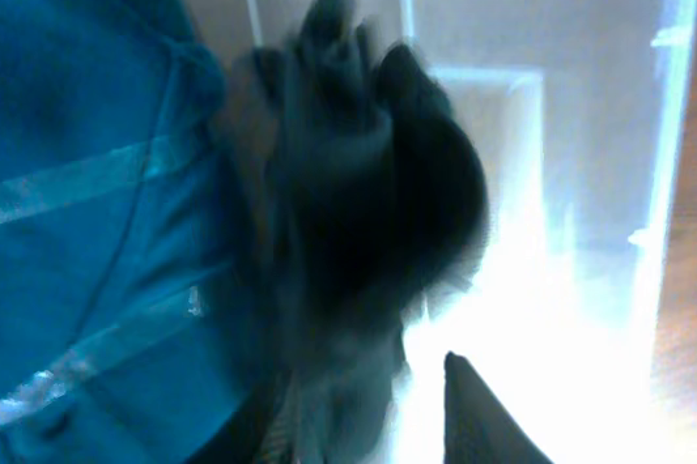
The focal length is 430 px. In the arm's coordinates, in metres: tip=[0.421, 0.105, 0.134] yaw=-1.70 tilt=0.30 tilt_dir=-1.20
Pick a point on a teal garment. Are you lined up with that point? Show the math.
Teal garment: pixel (79, 76)
Going straight down, the gripper lands at: (284, 218)
Error right in the picture ≈ -0.066 m
Error up in the picture ≈ 0.067 m
Picture right, in the arm's axes = (cos(yaw), sin(yaw)) = (cos(-1.70), sin(-1.70)) = (-0.129, -0.992)
Picture up, in the arm's axes = (-sin(yaw), cos(yaw)) = (0.992, -0.129)
Move = error right × picture right + error up × picture up = -0.066 × (-0.129, -0.992) + 0.067 × (0.992, -0.129) = (0.075, 0.057) m
Goal = tip + move = (0.421, 0.105) + (0.075, 0.057) = (0.496, 0.162) m
Distance to move = √(0.075² + 0.057²) = 0.094 m
Lined up (within 0.02 m)? 0.094 ≥ 0.02, so no
